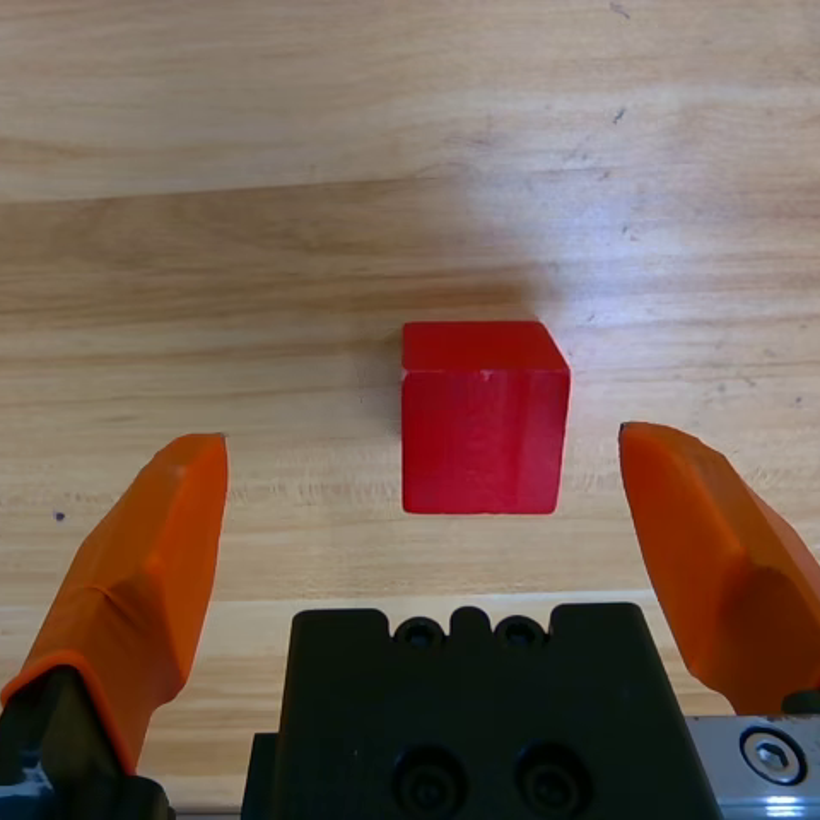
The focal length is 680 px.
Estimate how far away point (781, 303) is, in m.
0.19
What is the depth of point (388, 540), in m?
0.23
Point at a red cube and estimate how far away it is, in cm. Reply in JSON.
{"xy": [484, 383], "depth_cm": 15.6}
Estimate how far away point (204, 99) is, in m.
0.17
